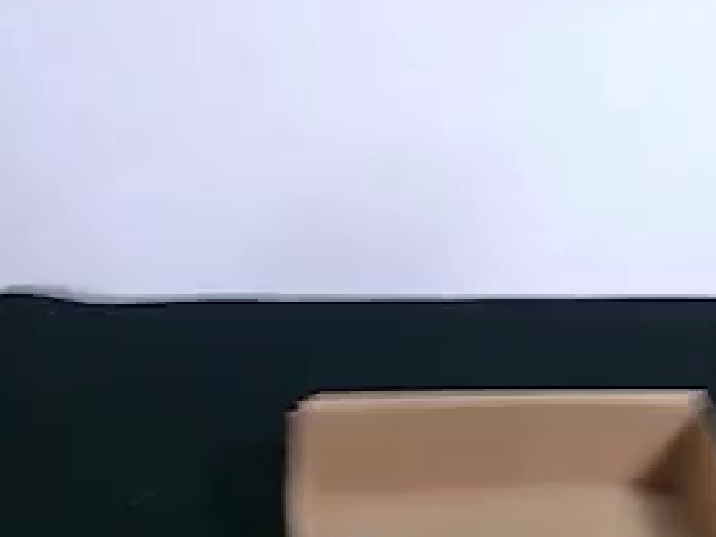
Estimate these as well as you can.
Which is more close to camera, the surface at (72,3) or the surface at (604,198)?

the surface at (72,3)

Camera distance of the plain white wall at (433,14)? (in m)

0.436 m

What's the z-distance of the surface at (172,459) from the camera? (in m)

0.440 m

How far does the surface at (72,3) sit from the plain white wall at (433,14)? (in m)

0.126 m

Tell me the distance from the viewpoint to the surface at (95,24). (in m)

0.422 m

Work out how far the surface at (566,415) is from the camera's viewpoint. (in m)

0.413 m

